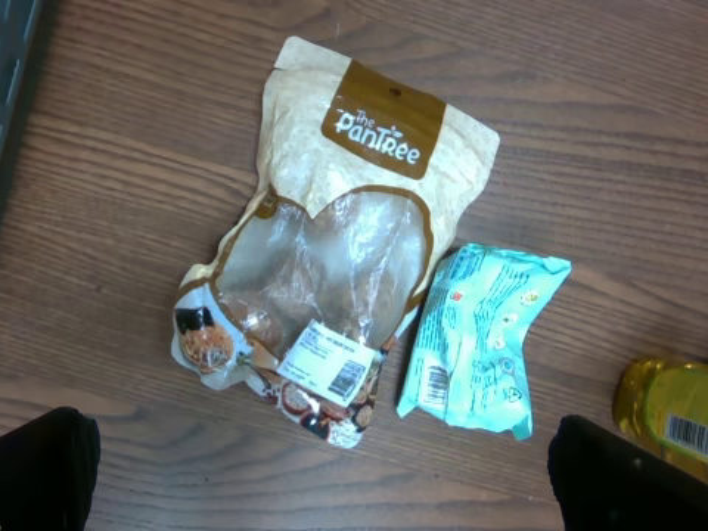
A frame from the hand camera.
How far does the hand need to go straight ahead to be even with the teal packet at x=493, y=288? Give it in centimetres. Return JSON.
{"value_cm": 18.2}
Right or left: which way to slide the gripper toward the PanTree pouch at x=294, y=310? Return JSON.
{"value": "left"}
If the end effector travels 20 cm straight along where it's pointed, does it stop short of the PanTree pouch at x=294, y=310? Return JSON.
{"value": false}
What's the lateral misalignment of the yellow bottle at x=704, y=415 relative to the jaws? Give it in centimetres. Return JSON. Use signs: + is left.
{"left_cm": -21.7}
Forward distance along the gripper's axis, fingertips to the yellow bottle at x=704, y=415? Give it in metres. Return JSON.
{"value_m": 0.133}
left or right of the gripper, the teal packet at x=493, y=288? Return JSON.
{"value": "right"}
